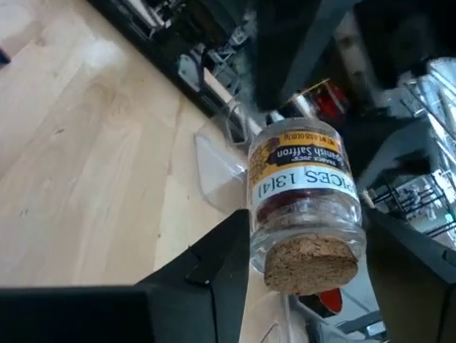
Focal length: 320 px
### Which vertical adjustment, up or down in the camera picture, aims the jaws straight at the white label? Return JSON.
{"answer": "up"}

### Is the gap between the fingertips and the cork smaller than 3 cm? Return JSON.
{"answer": true}

